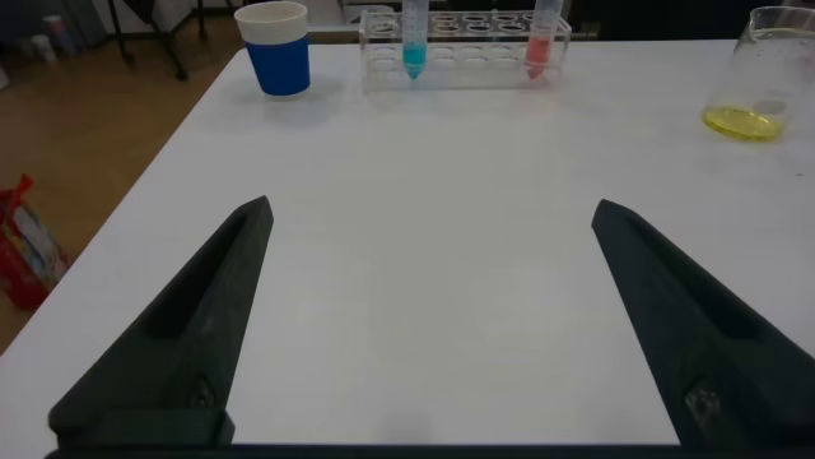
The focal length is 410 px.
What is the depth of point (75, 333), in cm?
26.0
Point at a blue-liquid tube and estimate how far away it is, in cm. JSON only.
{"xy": [414, 64], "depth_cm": 47.8}
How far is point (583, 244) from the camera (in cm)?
31.3
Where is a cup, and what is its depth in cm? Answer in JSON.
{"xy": [282, 46], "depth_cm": 43.5}
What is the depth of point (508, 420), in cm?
22.0
